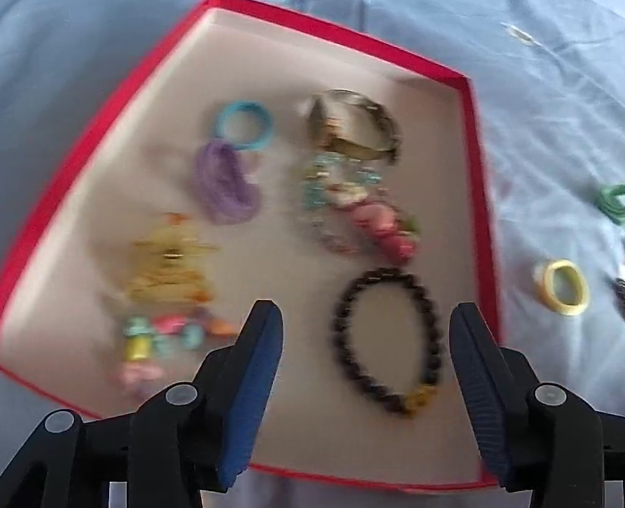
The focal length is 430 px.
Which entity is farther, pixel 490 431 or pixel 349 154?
pixel 349 154

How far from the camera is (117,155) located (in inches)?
8.37

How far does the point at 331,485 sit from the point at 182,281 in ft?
0.331

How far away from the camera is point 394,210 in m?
0.237

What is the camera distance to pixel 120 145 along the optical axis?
216 millimetres

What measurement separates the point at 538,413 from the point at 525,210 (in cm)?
22.6

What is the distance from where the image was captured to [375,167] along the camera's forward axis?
0.824ft

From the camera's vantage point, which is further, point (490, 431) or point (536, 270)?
point (536, 270)

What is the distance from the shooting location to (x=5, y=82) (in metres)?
0.241

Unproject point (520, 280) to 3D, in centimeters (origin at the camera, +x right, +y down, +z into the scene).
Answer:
(11.9, 1.8, 22.8)

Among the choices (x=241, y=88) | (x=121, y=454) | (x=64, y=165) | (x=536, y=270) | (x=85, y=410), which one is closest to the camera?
(x=121, y=454)

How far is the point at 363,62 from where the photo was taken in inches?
11.88

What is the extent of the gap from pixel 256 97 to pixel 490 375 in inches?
9.04

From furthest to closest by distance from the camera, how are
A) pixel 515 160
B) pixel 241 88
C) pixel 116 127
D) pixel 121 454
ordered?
pixel 515 160 > pixel 241 88 > pixel 116 127 > pixel 121 454

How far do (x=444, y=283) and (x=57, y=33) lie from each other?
0.342 metres

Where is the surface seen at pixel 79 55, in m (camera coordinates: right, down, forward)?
(-0.179, -0.139, 0.264)

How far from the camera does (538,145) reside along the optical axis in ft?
1.013

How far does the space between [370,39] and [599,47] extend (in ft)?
1.248

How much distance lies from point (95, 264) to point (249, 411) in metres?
0.126

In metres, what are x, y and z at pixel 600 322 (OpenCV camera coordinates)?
(0.173, 0.047, 0.219)

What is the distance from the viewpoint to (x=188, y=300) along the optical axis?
0.178 meters

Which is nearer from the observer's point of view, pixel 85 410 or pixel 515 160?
pixel 85 410

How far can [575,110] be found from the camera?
0.327 m
